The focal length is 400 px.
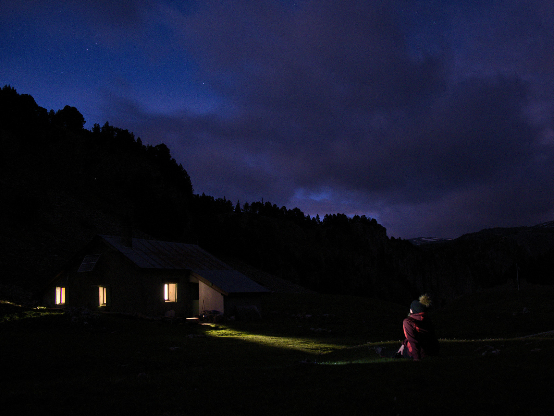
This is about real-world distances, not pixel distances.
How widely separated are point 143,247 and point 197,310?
7839 mm

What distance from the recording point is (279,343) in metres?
23.4

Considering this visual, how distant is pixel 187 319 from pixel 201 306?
466 centimetres

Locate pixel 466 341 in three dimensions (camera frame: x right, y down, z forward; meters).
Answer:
(8.08, 5.71, 16.81)

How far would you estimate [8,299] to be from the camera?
1520 inches

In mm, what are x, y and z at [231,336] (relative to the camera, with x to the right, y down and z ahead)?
(-2956, 8319, 26253)

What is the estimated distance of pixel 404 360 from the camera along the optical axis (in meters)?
10.5

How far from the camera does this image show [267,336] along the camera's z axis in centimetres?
2726

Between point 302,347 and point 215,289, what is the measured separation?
53.2 feet

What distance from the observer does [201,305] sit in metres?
37.5

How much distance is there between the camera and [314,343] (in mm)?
23783

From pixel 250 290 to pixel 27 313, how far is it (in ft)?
62.5

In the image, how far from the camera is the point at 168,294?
3681 cm

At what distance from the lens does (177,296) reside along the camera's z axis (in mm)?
37186

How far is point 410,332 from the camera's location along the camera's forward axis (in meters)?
10.9

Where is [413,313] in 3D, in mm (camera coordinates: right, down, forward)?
(3828, 2969, 11114)

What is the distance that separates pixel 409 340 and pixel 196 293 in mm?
30295
